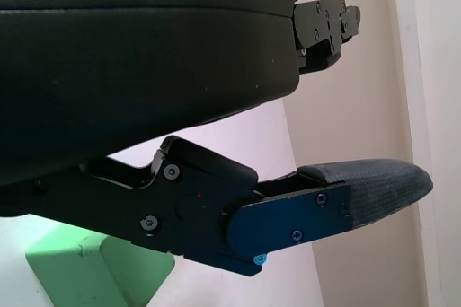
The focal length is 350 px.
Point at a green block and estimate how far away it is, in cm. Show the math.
Position in the image: (94, 267)
Edges: (27, 260), (153, 295)
Apparent size = √((153 - 27)² + (295 - 260)²) = 131 px
Physical size ≈ 6.4 cm
Distance from the camera = focal length · physical size / apparent size = 350 · 6.4 / 131 = 17.1 cm
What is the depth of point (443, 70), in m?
0.609
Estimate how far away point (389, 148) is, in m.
0.635
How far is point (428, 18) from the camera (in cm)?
58.6
